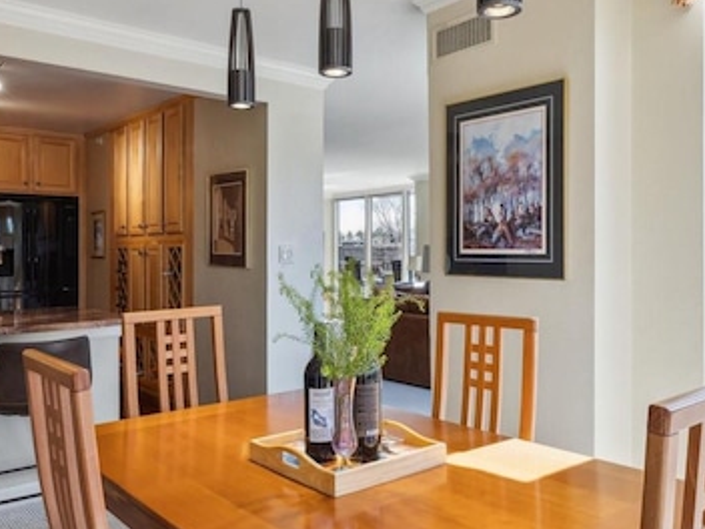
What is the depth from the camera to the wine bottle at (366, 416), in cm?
161.3
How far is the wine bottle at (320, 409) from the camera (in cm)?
155.9
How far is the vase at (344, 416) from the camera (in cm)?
157.6
